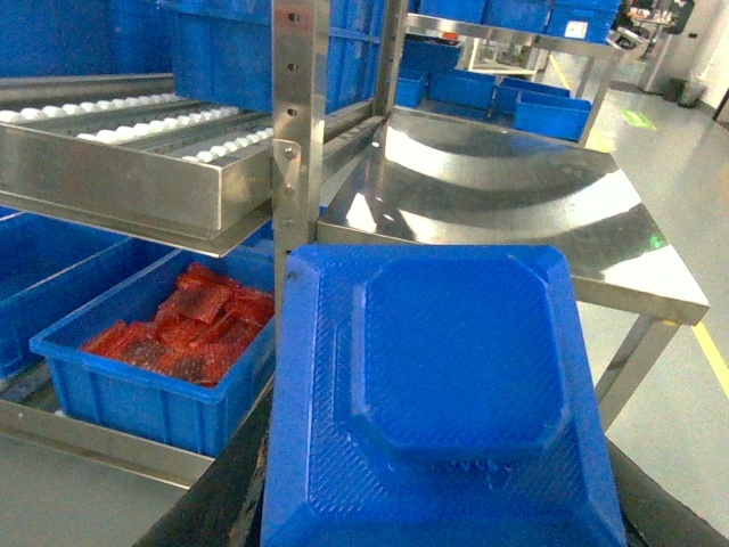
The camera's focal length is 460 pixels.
- the tray at pixel 439,388 range from camera: 2.4 inches.
- depth of the rack post at pixel 299,115: 21.3 inches.
- the packets at pixel 187,332 range from camera: 38.4 inches.
- the point at 33,343 depth: 29.9 inches.
- camera range to the crate at pixel 136,394: 29.9 inches.
- the tray at pixel 439,388 → the crate at pixel 136,394 length: 32.4 inches.
- proximity winner the point at 65,425 vs the point at 500,413: The point at 500,413.
